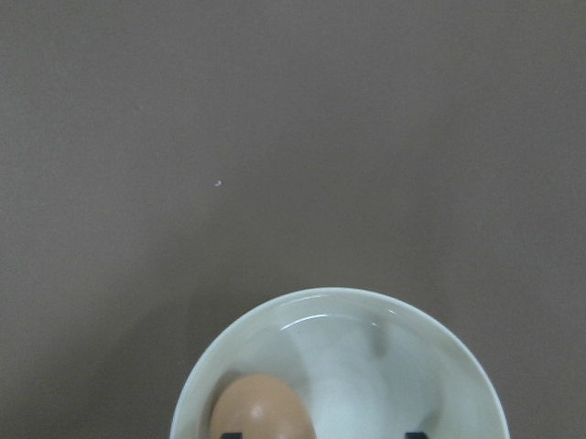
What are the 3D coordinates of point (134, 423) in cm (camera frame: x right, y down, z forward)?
(-7.2, 9.1, 19.2)

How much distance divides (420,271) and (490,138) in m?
0.068

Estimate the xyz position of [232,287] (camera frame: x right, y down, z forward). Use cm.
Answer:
(-2.8, 3.0, 19.4)

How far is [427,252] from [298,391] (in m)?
0.084

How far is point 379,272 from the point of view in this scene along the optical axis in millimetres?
191

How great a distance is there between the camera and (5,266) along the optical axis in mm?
198

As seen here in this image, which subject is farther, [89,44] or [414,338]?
[89,44]

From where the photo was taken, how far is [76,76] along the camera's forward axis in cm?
20.1

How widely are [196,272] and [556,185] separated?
0.167m

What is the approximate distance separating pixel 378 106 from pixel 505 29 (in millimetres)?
68

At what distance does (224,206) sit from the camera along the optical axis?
0.642ft

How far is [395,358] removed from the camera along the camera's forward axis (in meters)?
0.184

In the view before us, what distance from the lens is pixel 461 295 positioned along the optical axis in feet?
0.623

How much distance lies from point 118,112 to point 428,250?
0.156 meters

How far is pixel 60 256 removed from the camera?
0.647ft

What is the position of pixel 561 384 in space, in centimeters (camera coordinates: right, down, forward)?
(11.8, 7.2, 18.6)

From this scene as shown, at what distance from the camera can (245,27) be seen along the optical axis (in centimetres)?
19.9

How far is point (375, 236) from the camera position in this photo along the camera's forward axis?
7.58 inches

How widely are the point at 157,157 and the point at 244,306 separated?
8.0cm
